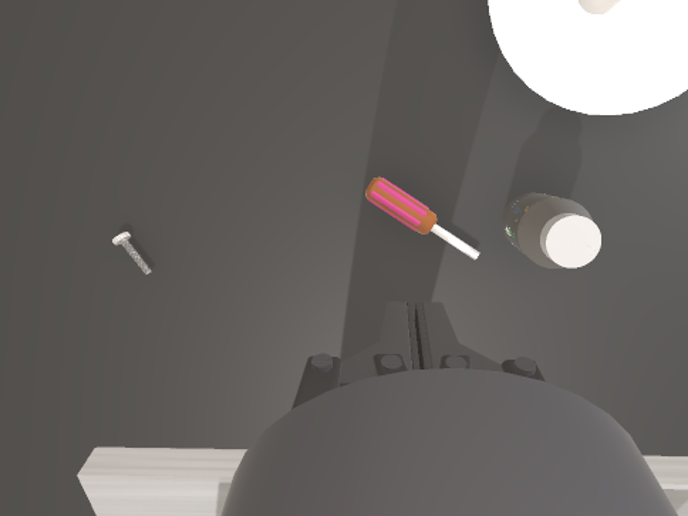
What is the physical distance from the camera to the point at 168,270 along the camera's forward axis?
15.58 inches

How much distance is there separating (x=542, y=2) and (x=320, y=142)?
18.8 cm

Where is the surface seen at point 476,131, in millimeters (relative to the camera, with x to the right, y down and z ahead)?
(102, -96, 327)

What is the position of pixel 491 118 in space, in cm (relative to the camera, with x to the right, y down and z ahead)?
(11.2, -10.5, 32.4)

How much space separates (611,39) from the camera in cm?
29.5

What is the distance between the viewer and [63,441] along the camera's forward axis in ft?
1.483

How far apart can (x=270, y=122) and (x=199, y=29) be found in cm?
8.8

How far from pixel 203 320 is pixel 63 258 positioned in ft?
0.451

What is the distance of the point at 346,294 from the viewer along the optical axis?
0.372 m

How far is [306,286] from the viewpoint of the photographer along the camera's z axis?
376mm

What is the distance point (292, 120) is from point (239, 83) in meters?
0.050

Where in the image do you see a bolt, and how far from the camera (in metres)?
(131, 250), 0.388 metres

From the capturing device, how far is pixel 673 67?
284 millimetres

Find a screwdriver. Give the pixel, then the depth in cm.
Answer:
[411,212], 32.9 cm

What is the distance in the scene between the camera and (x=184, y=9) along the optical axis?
13.74 inches

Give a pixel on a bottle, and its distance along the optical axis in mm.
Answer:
(552, 230), 238 mm

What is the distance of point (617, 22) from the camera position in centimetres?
29.3

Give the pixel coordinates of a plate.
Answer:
[638, 31]
